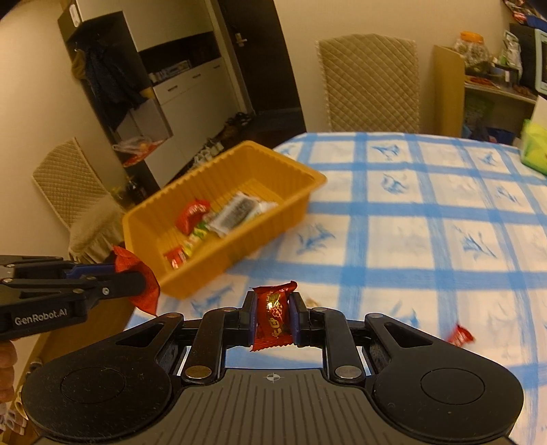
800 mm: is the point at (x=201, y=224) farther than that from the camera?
no
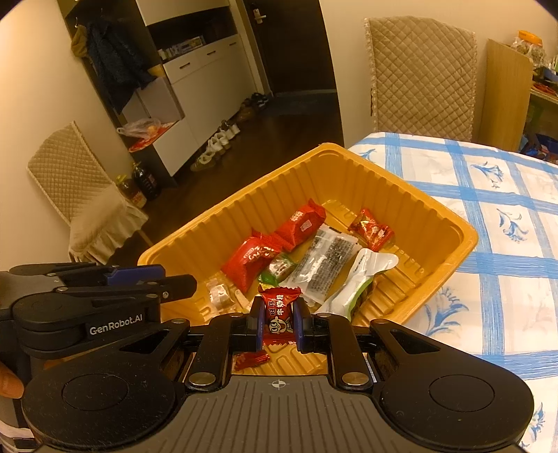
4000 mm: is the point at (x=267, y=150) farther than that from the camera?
no
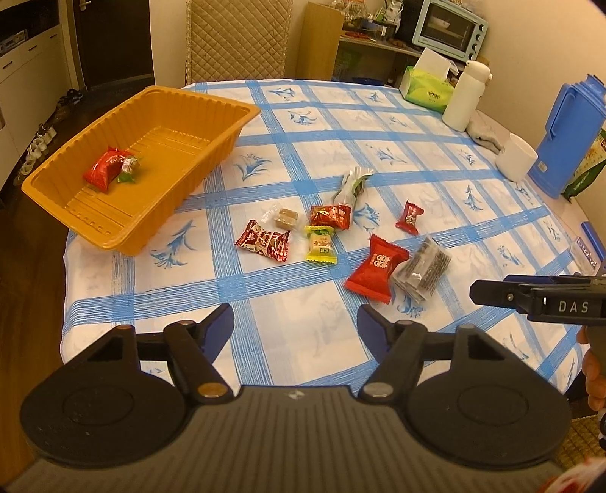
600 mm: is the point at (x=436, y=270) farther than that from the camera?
no
